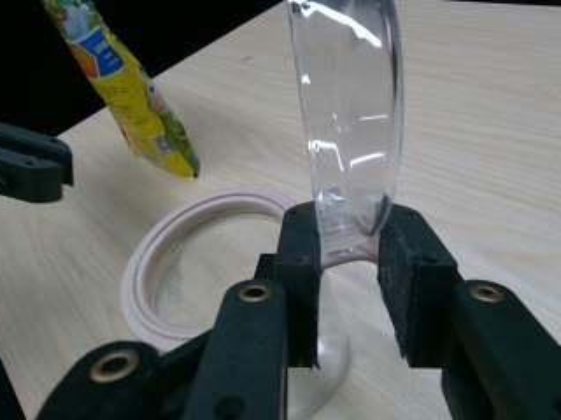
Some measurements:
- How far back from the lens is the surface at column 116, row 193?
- The estimated depth of the surface at column 116, row 193 from the camera is 378 mm.
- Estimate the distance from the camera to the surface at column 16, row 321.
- Measured from the camera, the surface at column 16, row 321 is 297 mm away.
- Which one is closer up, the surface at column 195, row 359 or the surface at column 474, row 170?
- Of the surface at column 195, row 359 and the surface at column 474, row 170, nearest the camera position is the surface at column 195, row 359.
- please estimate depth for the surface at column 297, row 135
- The depth of the surface at column 297, row 135 is 361 mm.
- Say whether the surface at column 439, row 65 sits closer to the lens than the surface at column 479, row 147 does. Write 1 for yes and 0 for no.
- 0
